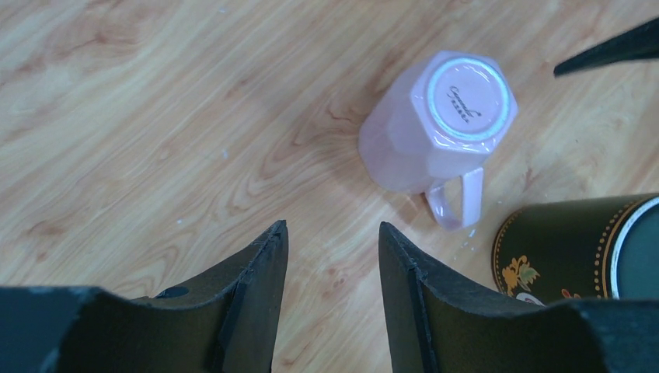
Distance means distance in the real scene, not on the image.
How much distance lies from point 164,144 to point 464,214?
234 millimetres

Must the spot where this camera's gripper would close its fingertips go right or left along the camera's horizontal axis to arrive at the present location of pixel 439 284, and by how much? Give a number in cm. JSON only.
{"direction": "right", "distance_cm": 2.7}

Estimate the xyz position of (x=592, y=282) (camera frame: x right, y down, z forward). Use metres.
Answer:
(0.145, 0.053, 0.188)

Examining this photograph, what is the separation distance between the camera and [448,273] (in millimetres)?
92

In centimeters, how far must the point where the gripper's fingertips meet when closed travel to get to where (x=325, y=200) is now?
12.9

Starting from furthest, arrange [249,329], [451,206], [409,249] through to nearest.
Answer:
[451,206], [409,249], [249,329]

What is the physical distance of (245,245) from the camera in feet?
0.877

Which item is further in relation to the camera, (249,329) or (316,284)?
(316,284)

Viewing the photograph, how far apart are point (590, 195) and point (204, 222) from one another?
340mm

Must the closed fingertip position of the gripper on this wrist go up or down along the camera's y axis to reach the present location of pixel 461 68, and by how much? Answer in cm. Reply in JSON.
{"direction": "up", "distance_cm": 8.4}

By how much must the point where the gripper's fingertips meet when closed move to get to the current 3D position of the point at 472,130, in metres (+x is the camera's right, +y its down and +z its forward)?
(0.076, -0.049, 0.032)

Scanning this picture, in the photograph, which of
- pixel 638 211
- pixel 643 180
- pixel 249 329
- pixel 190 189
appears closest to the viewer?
pixel 249 329

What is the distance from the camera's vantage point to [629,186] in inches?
12.21

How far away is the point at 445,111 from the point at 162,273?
234 mm

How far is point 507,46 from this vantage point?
1.025ft

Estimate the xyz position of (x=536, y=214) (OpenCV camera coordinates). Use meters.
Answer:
(0.156, 0.020, 0.259)

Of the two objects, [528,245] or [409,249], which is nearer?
[409,249]

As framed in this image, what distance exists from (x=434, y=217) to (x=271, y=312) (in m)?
0.205

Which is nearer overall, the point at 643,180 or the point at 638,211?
the point at 638,211

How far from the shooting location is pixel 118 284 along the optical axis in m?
0.254

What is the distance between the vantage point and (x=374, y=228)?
280 mm

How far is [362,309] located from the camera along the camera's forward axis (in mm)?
271

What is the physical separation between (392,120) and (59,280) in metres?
0.270

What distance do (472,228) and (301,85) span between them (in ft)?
0.628

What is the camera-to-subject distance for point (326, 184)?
0.918 ft

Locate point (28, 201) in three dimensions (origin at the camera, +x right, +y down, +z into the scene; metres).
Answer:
(-0.234, 0.009, 0.253)

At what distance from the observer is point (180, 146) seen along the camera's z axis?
27.0 cm
